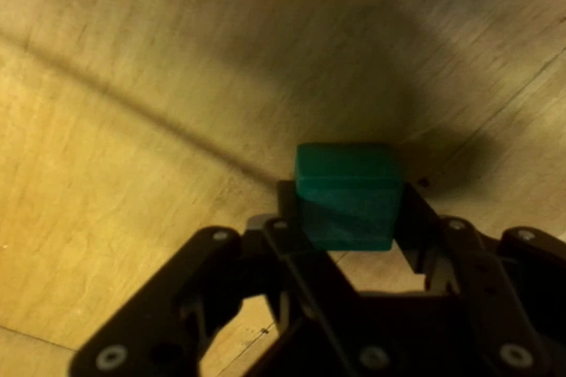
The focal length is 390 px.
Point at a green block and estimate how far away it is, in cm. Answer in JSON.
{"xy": [351, 208], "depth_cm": 14.9}
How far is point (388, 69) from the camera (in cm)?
15.0
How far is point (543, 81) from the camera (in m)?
0.150
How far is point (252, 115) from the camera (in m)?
0.163
